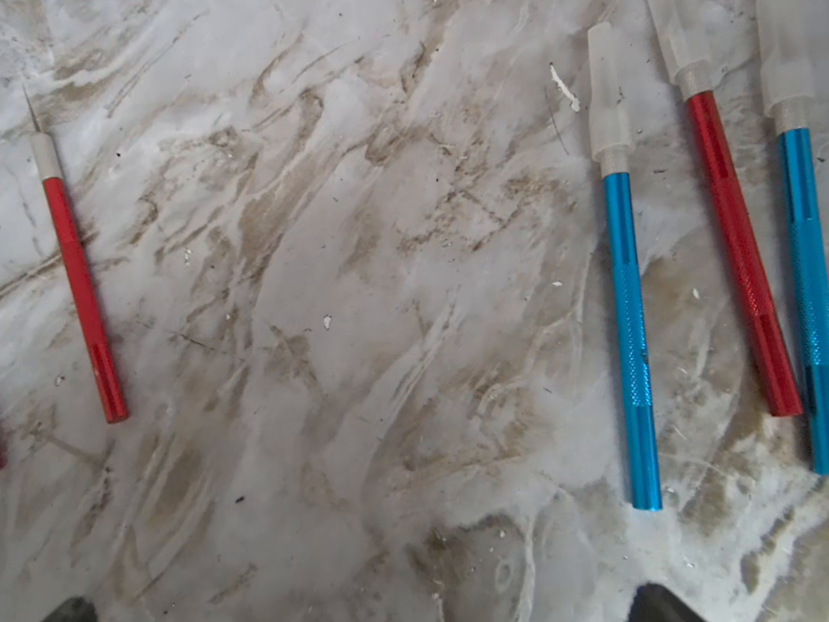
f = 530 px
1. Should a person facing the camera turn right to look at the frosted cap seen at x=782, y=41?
no
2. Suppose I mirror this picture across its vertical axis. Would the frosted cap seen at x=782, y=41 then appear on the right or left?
left
